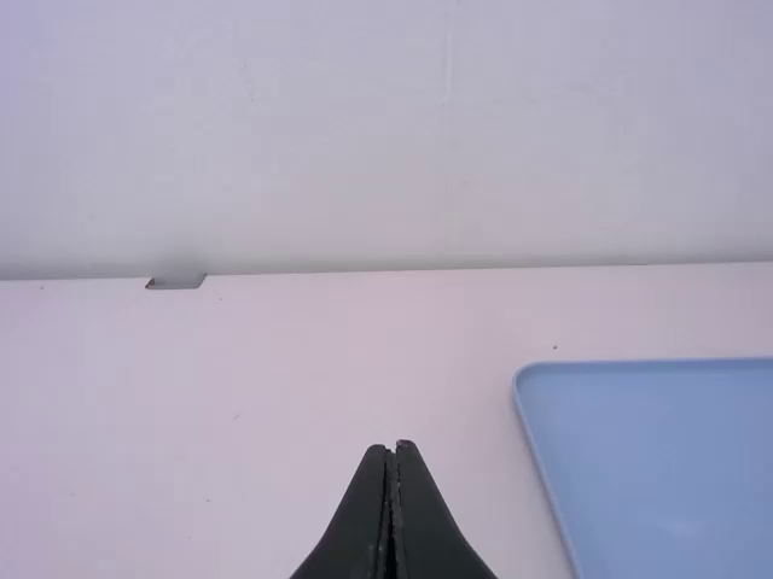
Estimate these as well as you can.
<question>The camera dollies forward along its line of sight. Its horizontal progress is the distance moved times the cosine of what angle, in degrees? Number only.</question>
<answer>30</answer>
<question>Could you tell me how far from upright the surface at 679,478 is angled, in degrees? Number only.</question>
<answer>89</answer>
